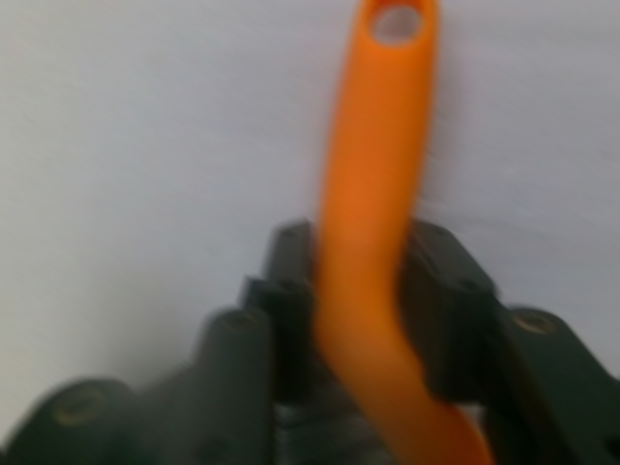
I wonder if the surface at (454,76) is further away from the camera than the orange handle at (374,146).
Yep.
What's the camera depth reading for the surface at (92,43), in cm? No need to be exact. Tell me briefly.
About 14 cm from the camera.
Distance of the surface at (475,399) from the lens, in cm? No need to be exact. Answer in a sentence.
It's roughly 7 cm from the lens.
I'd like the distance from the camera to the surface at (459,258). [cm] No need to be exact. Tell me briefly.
Approximately 8 cm.
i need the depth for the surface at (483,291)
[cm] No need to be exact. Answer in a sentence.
It's roughly 7 cm from the lens.
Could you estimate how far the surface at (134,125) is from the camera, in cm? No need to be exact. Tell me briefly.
About 13 cm from the camera.
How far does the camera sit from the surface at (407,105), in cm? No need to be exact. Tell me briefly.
Somewhere near 9 cm.
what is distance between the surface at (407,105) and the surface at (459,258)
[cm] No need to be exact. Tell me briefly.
Close to 3 cm.
